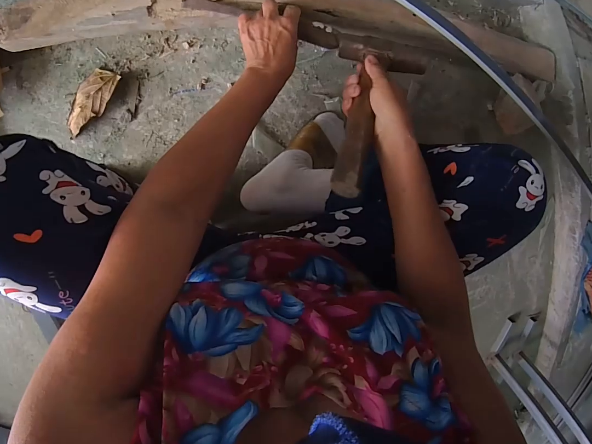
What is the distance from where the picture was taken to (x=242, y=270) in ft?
1.08

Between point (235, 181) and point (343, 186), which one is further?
point (235, 181)

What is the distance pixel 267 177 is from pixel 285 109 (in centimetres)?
14.0

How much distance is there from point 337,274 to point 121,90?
0.45 m

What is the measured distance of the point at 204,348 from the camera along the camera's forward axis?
0.20 m

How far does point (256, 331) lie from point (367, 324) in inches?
3.24

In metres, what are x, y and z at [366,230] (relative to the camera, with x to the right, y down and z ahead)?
(0.088, 0.011, 0.416)

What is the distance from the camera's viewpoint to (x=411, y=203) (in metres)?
0.35

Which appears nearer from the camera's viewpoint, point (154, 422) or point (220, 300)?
point (154, 422)

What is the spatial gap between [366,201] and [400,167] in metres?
0.09

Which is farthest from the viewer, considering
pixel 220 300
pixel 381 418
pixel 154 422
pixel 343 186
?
pixel 343 186

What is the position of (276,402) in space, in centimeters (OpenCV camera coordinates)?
(-0.7, 11.0, 18.7)

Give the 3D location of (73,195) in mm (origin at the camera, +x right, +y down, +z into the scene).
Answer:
(-182, -22, 236)

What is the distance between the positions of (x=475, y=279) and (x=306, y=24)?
74.0 centimetres

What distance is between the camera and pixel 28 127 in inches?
17.80

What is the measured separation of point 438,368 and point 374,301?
0.08 m

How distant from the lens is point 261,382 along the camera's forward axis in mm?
189

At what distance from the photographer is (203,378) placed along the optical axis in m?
0.18

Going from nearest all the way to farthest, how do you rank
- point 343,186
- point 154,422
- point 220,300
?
point 154,422 < point 220,300 < point 343,186

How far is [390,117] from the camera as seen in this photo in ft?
1.14

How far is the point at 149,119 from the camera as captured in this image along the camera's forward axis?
20.33 inches

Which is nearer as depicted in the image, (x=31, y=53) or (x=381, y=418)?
(x=381, y=418)

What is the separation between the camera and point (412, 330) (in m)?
0.24
